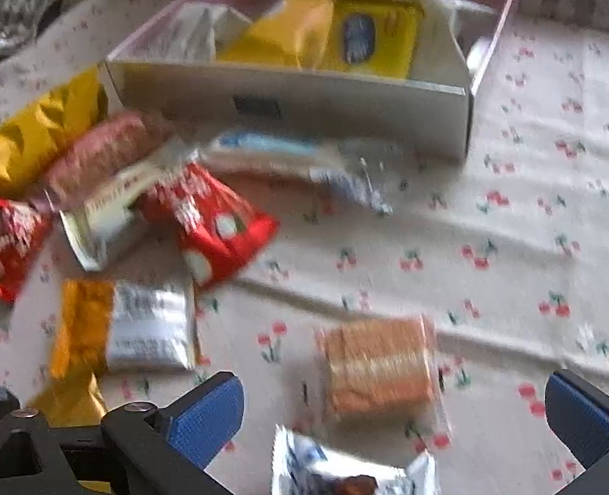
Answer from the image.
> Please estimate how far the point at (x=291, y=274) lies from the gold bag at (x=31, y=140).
Just about 19.0 cm.
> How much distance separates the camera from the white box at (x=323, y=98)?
I'd say 27.8 cm.
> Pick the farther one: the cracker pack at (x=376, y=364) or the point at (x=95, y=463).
The cracker pack at (x=376, y=364) is more distant.
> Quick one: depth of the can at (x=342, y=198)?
No can in view, so I can't say.
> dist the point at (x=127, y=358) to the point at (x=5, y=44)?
About 46.5 cm.
